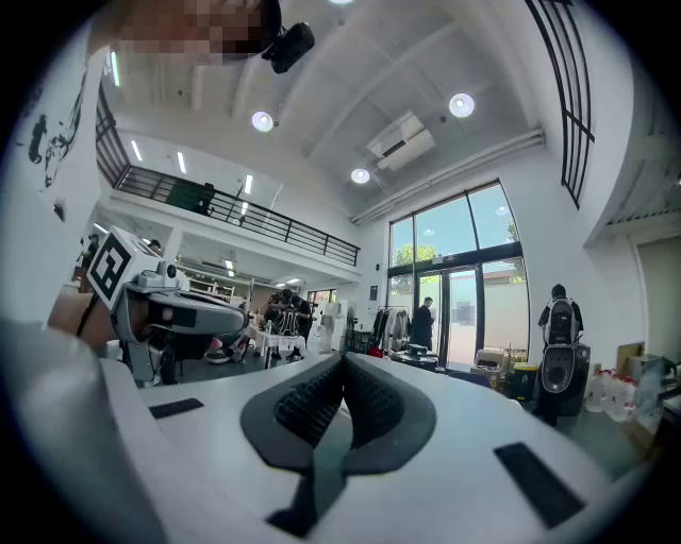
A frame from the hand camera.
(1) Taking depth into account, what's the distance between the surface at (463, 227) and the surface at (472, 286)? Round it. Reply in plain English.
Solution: Around 1.9 meters, point to point.
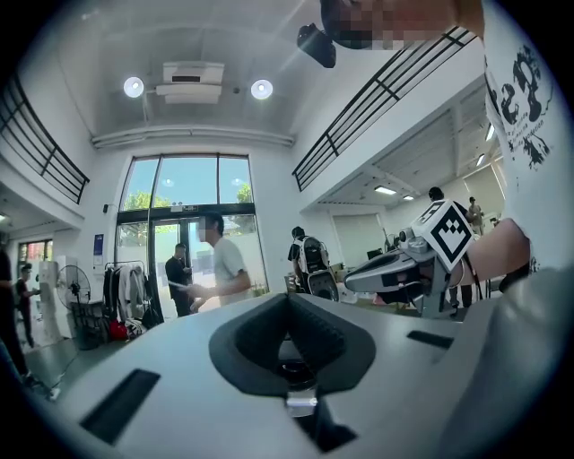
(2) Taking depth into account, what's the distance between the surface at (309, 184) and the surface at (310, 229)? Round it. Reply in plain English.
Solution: Around 1.6 meters, point to point.
